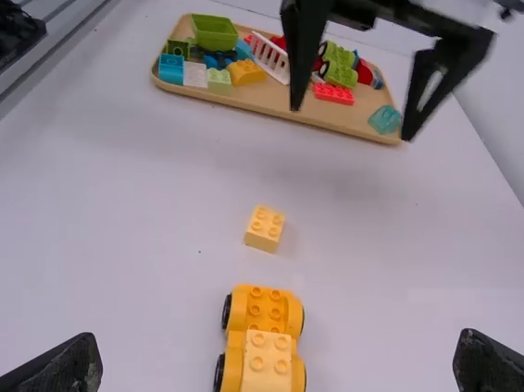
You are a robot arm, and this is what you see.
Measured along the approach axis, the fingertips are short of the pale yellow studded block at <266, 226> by 23.3 cm.
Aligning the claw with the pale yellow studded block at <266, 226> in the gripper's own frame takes 1.1 cm to the left and 8.2 cm down.
